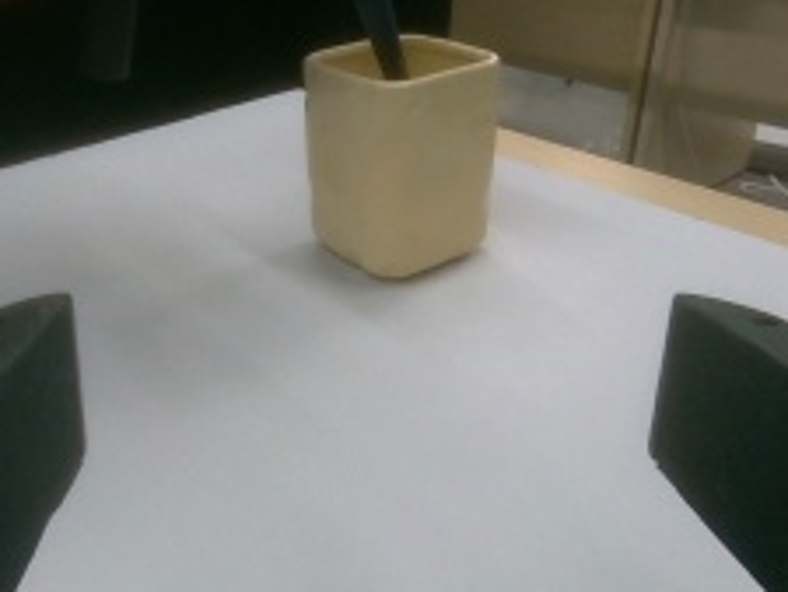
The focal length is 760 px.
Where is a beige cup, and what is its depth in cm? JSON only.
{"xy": [397, 131], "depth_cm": 36.5}
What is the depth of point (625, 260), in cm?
42.1
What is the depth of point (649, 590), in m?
0.24
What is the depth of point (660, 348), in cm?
35.0
